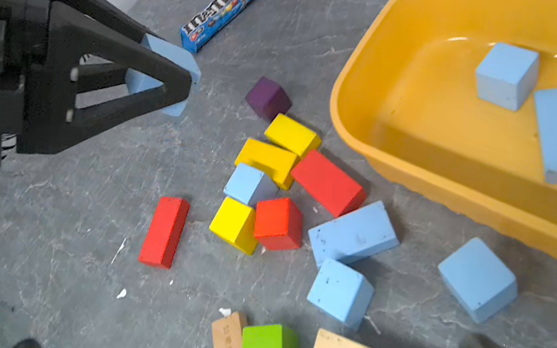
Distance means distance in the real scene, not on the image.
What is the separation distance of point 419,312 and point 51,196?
1.460 feet

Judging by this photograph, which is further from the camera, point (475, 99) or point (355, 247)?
point (475, 99)

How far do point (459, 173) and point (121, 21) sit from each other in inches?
9.85

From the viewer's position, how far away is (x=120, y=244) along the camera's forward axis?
0.437 meters

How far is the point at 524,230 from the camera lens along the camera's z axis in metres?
0.254

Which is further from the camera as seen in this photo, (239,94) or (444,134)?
(239,94)

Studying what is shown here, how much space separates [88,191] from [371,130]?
340 mm

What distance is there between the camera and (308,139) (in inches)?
14.90

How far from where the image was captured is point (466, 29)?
1.166ft

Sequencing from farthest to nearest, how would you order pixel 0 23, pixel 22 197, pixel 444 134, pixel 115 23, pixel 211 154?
pixel 22 197 > pixel 211 154 > pixel 444 134 > pixel 115 23 > pixel 0 23

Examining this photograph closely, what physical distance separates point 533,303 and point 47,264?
45.2cm

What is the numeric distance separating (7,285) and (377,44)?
0.466 metres

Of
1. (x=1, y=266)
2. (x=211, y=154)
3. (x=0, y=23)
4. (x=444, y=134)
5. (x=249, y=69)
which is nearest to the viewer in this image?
(x=0, y=23)

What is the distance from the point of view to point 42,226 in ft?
1.664

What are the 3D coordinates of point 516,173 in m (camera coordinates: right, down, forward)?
(0.161, -0.003, 0.303)

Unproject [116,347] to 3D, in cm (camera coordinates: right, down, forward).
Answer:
(-14.3, 13.8, 38.5)

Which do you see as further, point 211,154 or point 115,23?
point 211,154

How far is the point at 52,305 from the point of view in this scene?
440mm

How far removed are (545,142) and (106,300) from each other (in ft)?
1.259

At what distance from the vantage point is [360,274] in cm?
29.2

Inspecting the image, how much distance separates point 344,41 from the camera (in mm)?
431

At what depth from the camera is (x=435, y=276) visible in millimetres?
302

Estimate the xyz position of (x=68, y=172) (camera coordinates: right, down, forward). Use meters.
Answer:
(-0.271, -0.005, 0.536)
